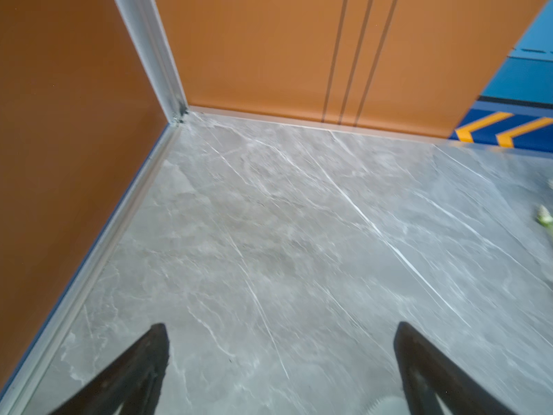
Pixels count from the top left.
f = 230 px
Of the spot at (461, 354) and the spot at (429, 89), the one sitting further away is the spot at (429, 89).
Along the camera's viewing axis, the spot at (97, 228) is 402 mm out.
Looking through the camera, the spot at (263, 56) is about 438 mm away.
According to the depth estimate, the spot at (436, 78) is 411 mm from the camera.
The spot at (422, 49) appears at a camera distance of 380 mm.
